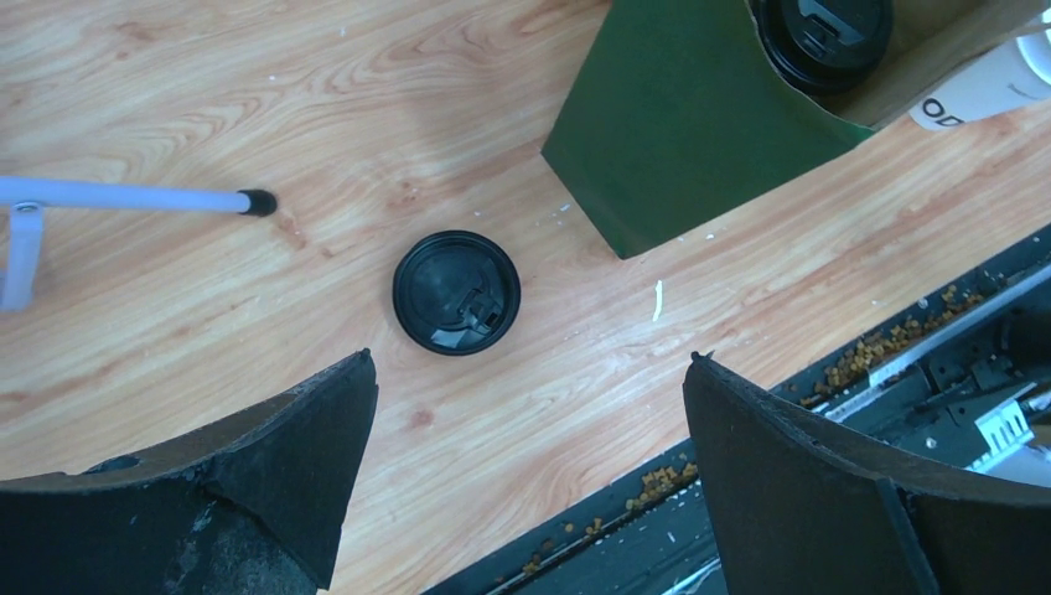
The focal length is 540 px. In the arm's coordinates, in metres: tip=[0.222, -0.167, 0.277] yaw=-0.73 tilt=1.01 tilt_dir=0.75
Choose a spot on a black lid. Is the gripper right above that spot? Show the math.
Black lid: at (457, 290)
Where the gripper would land: (481, 363)
Error right in the picture ≈ -0.019 m
Error up in the picture ≈ 0.053 m
Picture right, in the arm's axes = (cos(yaw), sin(yaw)) = (cos(-0.73), sin(-0.73)) = (0.745, -0.667)
Picture up, in the arm's axes = (-sin(yaw), cos(yaw)) = (0.667, 0.745)
Move = error right × picture right + error up × picture up = -0.019 × (0.745, -0.667) + 0.053 × (0.667, 0.745) = (0.021, 0.052) m
Target = tip + move = (0.222, -0.167) + (0.021, 0.052) = (0.243, -0.115) m
Distance to move = √(0.021² + 0.052²) = 0.056 m
Lined up (within 0.02 m)? 0.056 ≥ 0.02, so no
